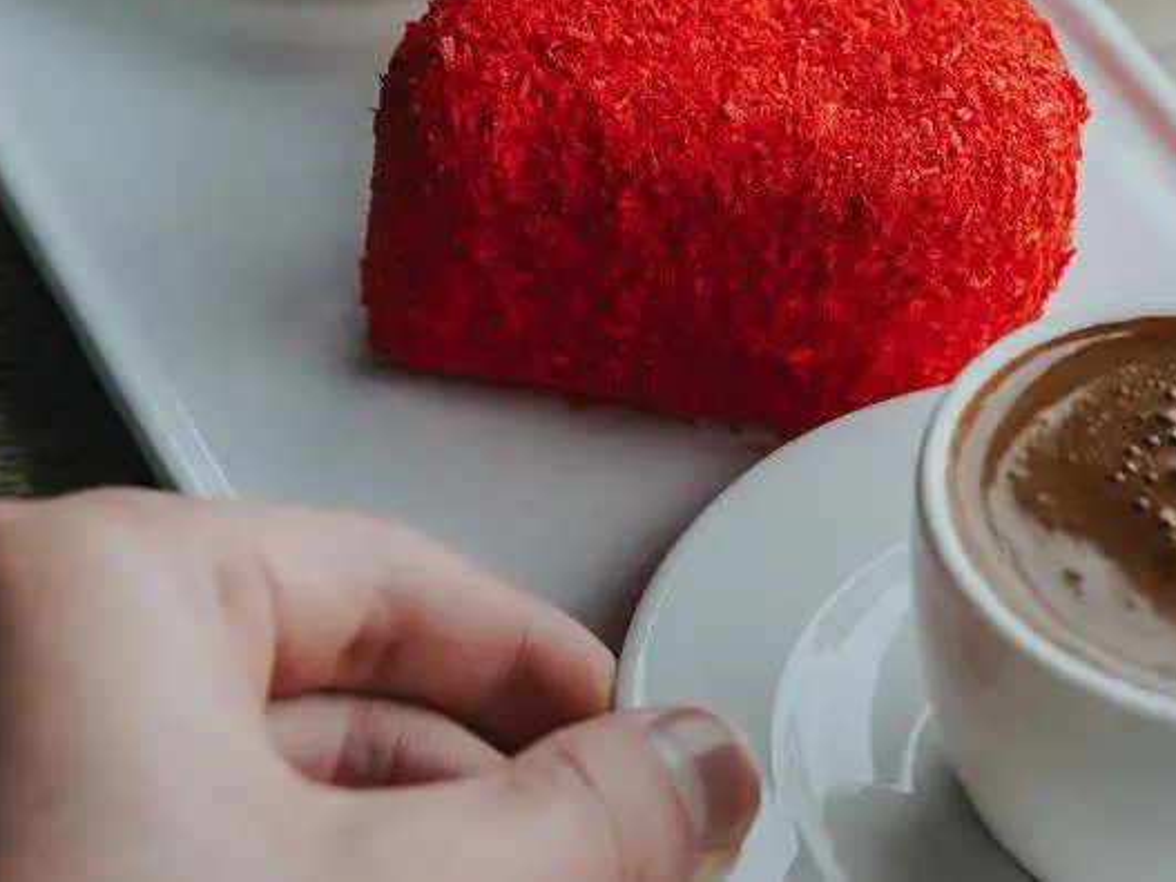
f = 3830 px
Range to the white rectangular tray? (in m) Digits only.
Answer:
0.495
